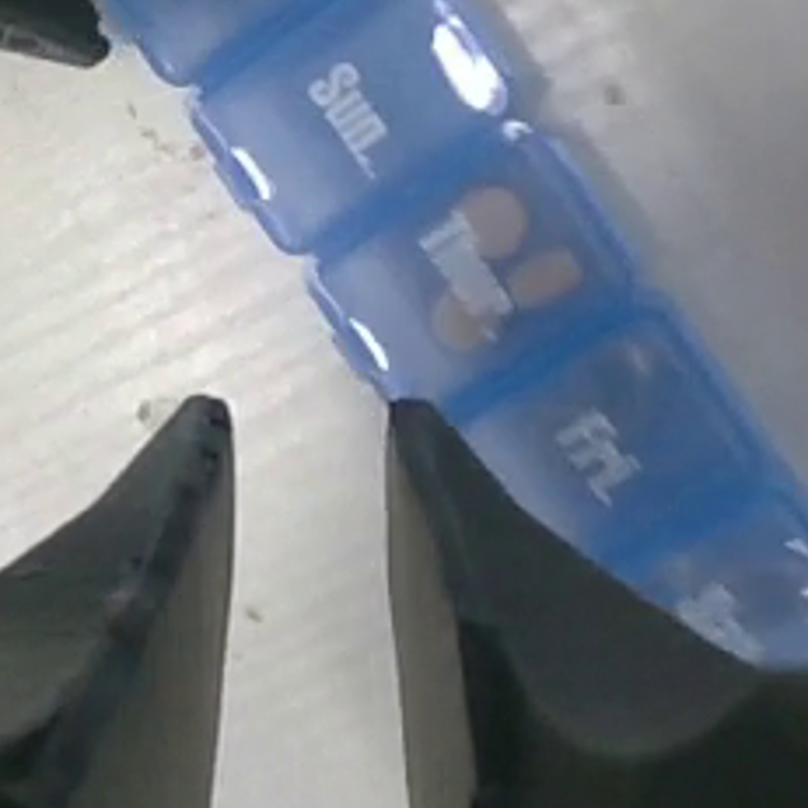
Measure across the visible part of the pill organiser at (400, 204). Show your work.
Actual span ≈ 3.7 cm
Edge pixels: (308, 268), (527, 117)
Apparent span = √((527 − 308)² + (268 − 117)²) = 266 px
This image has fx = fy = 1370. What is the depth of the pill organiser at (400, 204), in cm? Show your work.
Depth = focal length × actual span ÷ apparent span = 1370 × 3.7 ÷ 266 = 19.1 cm
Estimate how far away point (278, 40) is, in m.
0.183
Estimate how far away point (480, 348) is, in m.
0.184
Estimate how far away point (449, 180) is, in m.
0.182
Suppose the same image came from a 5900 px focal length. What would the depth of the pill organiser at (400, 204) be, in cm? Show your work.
Depth = focal length × actual span ÷ apparent span = 5900 × 3.7 ÷ 266 = 82.1 cm
